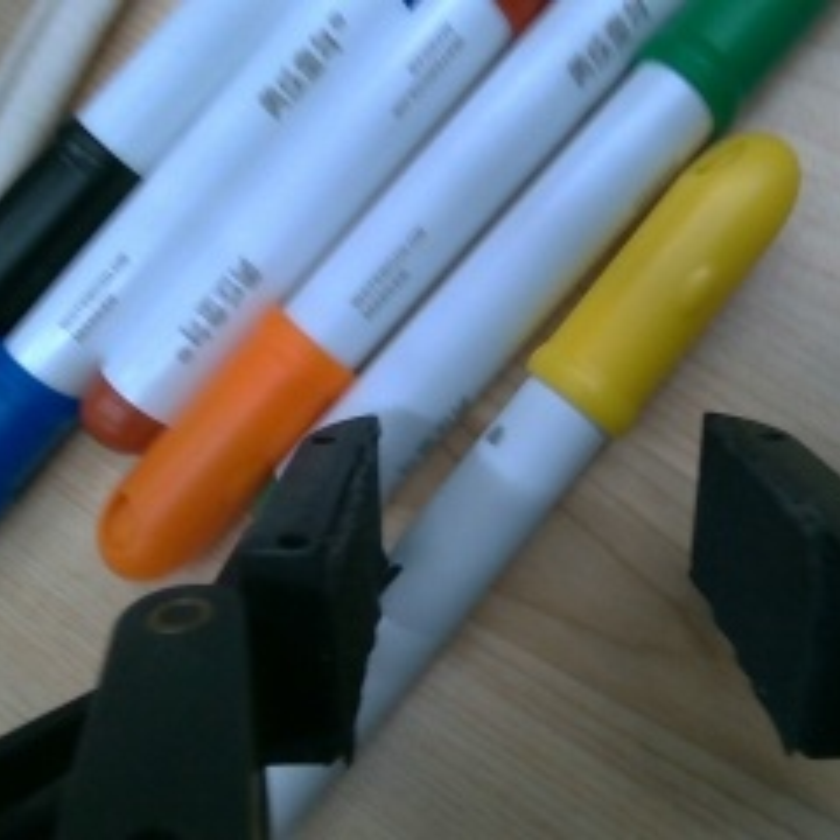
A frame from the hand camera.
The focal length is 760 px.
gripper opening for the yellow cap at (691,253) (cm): 1.6
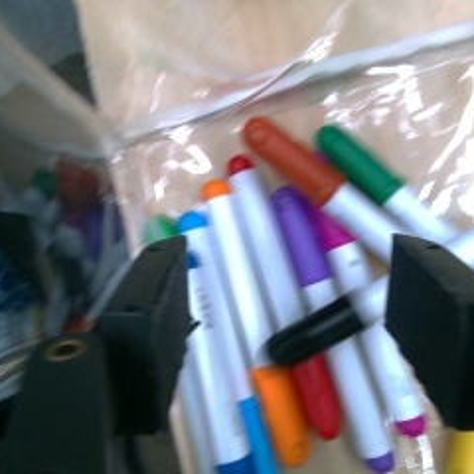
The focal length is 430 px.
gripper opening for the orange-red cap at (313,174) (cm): 1.4
